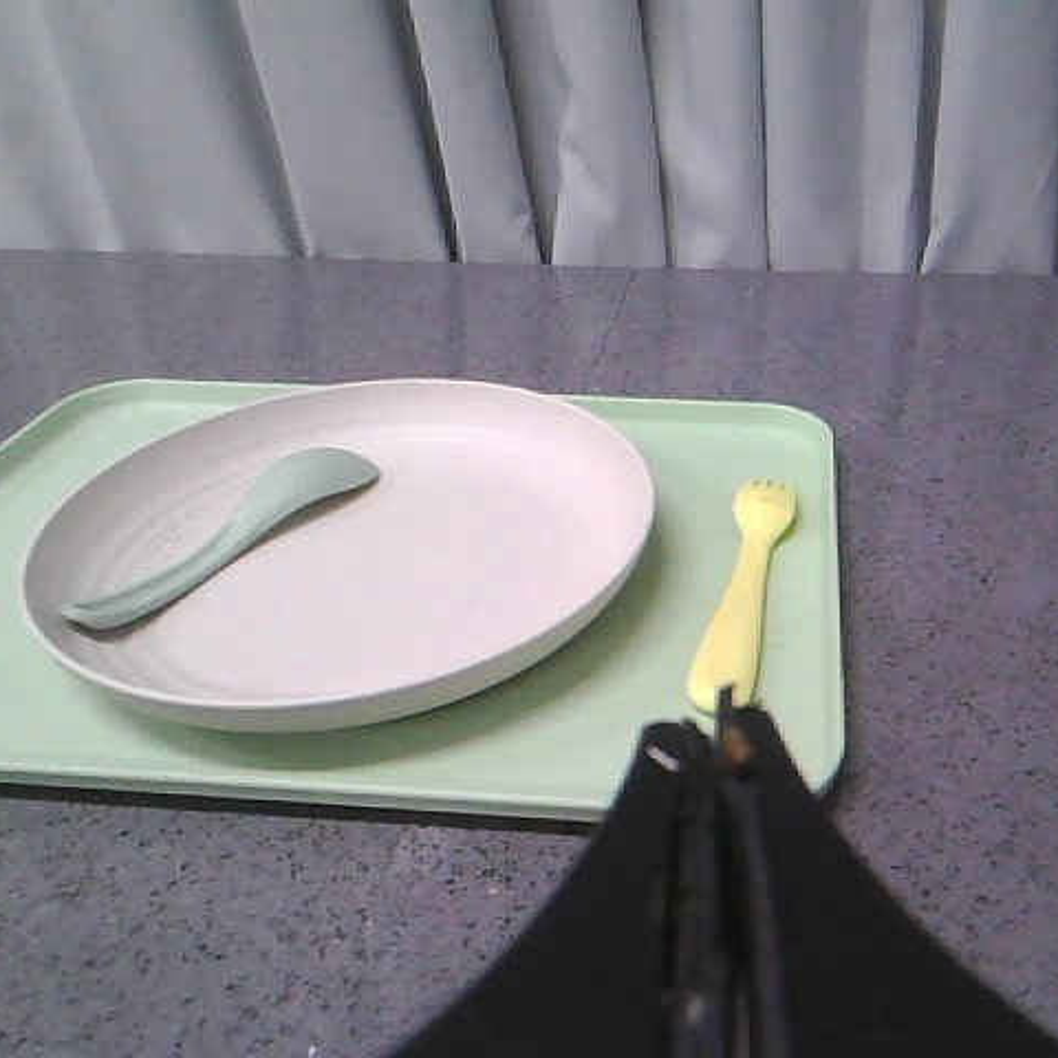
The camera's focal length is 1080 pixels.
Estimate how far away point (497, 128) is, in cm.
72.2
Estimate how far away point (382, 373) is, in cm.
60.4
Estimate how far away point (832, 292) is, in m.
0.705
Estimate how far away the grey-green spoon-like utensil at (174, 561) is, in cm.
44.7
